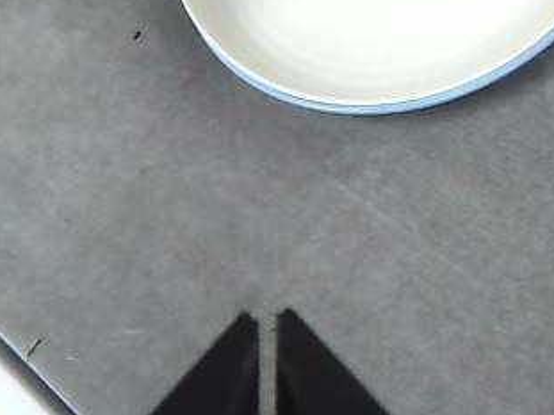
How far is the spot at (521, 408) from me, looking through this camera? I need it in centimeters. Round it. The spot at (521, 408) sits about 30 cm away.
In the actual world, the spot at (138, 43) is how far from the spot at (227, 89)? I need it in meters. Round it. Around 0.06 m, point to point.
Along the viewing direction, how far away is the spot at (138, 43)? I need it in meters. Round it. Its depth is about 0.40 m.
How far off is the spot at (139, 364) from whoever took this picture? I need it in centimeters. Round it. I'd estimate 35 cm.
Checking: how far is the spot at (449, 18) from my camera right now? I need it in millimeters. Roughly 339 mm.
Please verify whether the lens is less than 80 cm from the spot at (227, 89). yes
